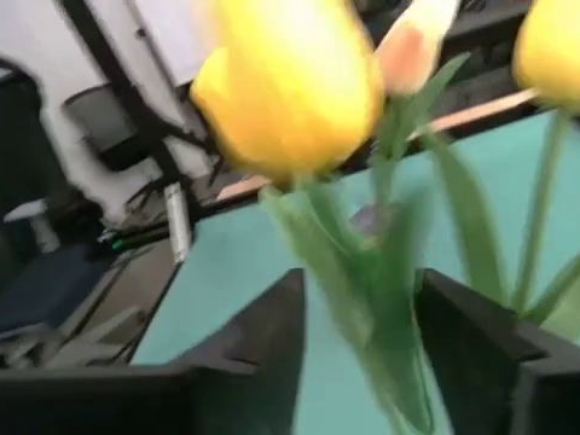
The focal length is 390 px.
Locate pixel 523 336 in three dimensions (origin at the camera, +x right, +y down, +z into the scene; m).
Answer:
(0.040, 0.021, 0.064)

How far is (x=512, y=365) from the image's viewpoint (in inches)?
2.26

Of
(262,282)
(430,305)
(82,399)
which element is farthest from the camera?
(262,282)

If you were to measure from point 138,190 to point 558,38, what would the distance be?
4.140 meters

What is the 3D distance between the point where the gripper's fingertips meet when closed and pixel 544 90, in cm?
7.7

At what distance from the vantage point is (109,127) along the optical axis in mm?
3626

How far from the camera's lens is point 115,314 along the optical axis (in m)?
2.422

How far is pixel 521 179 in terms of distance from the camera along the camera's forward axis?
53.3cm

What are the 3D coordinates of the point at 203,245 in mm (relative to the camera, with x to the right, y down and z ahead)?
(-155, 52, 740)

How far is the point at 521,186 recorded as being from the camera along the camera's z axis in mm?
520

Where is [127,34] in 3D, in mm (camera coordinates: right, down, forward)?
(-1347, -1532, 3443)

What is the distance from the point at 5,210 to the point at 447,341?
99.34 inches

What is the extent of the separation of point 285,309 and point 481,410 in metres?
0.041

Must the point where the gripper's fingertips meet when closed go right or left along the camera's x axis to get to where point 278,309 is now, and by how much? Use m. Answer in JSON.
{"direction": "left", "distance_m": 0.025}

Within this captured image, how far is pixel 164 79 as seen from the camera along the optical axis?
358.2 cm

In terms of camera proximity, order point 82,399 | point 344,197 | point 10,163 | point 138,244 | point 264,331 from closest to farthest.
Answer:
point 82,399 → point 264,331 → point 344,197 → point 138,244 → point 10,163

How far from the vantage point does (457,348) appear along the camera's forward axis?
0.077m

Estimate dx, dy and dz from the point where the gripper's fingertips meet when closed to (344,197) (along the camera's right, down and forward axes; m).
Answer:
(0.075, -0.054, 0.579)

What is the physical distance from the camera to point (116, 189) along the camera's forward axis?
12.634ft

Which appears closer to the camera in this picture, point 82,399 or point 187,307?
point 82,399

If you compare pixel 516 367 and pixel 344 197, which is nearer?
pixel 516 367

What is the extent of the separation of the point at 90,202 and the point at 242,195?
0.316 meters

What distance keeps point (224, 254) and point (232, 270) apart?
0.062m

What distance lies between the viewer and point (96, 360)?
205.9 centimetres

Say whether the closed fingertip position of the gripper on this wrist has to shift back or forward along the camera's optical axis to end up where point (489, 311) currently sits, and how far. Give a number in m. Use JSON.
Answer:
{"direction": "back", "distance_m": 0.033}

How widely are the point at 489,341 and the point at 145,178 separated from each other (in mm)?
4169

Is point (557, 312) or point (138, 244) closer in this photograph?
point (557, 312)
